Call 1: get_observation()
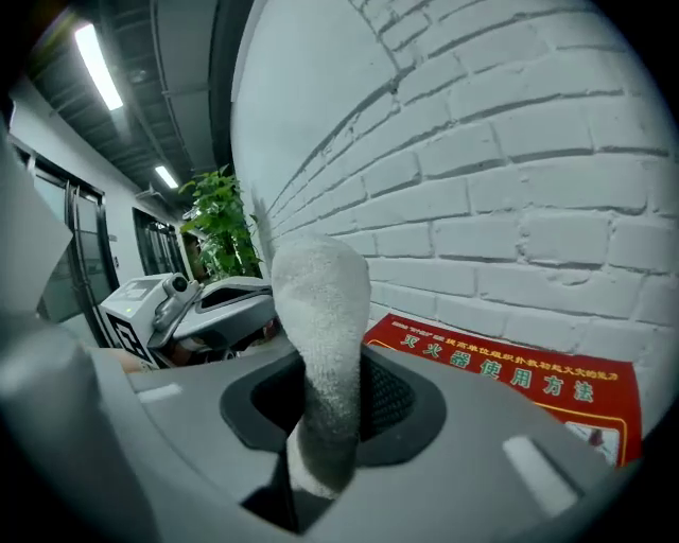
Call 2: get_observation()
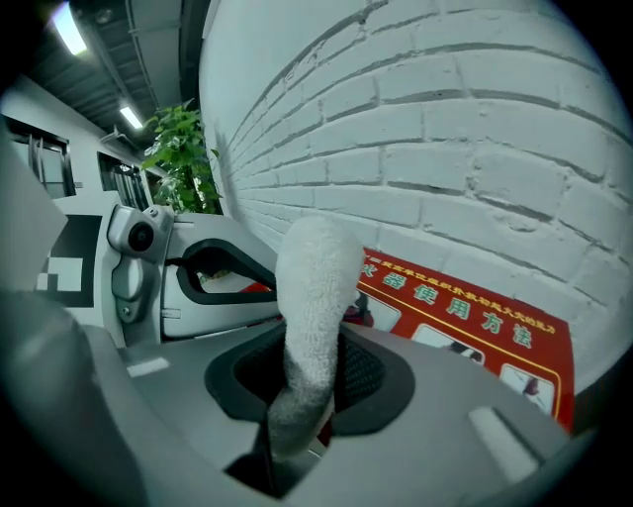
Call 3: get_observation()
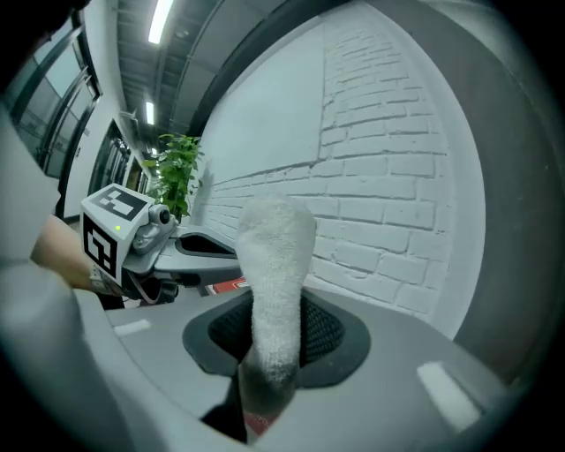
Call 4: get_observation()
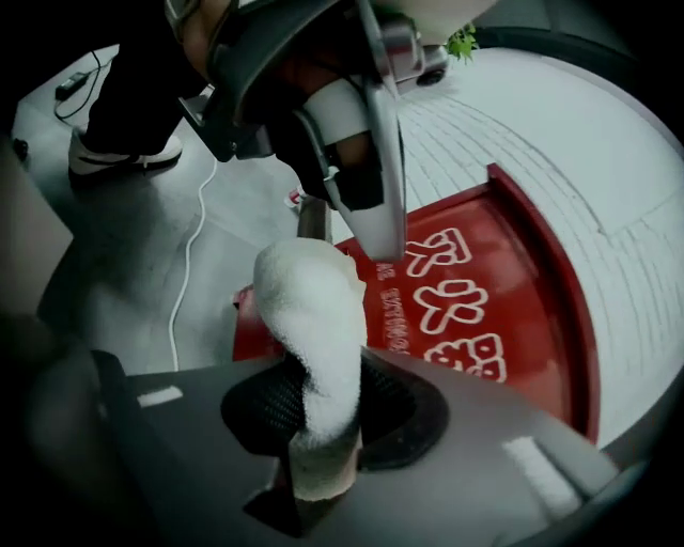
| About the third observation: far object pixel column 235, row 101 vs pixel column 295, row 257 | pixel column 235, row 101 |
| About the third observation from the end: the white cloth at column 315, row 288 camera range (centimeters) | 9 |
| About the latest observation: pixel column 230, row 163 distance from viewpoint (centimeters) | 47 |
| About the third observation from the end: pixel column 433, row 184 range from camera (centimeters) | 16 |
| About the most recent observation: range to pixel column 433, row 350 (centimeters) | 13 |
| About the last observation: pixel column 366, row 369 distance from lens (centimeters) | 8 |
